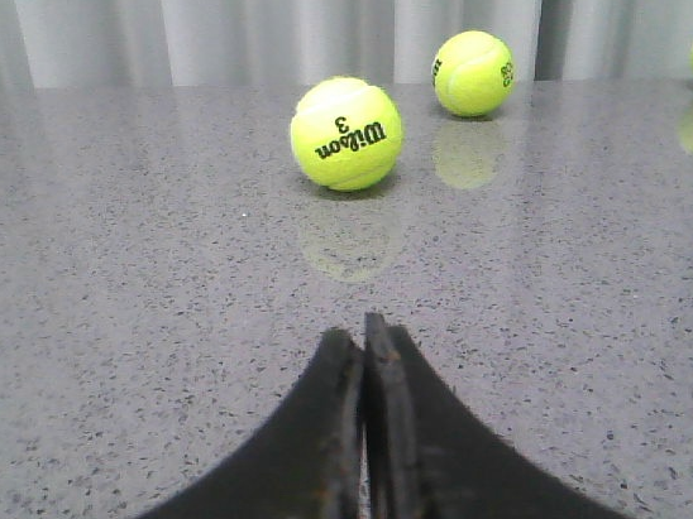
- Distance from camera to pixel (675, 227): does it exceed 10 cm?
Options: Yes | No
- Yes
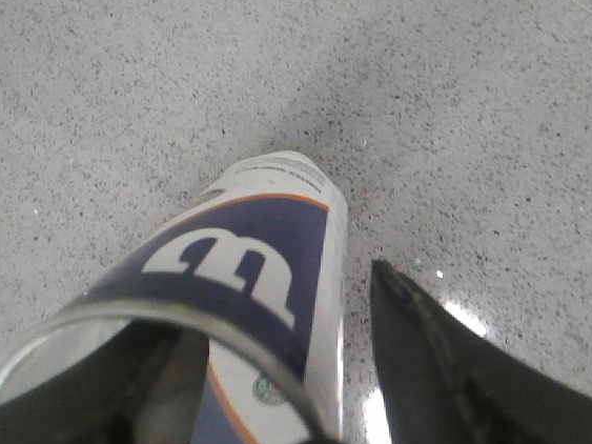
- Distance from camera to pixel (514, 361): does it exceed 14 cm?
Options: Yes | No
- No
